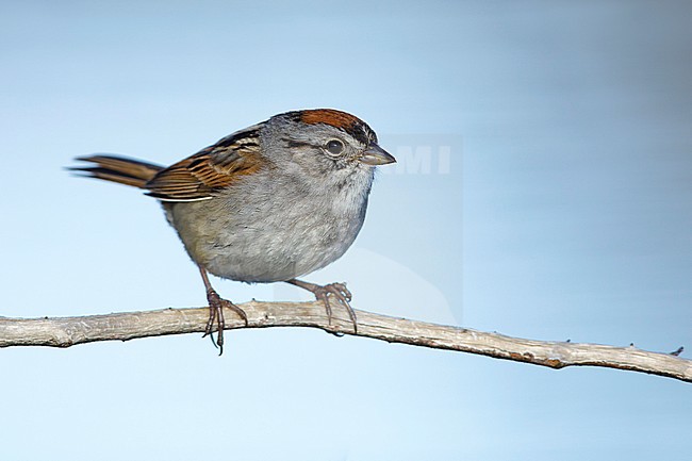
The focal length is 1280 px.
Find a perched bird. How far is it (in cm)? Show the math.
Pixel: (265, 201)
Opposite edges: (73, 169), (393, 160)
Span in pixels = √((393 - 73)² + (169 - 160)²) = 320 px
True span ≈ 12.0 cm
Depth = focal length × true span / span in pixels = 1280 × 12.0 / 320 = 48.0 cm
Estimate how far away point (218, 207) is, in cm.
49.2
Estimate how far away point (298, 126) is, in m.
0.486
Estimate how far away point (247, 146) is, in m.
0.508
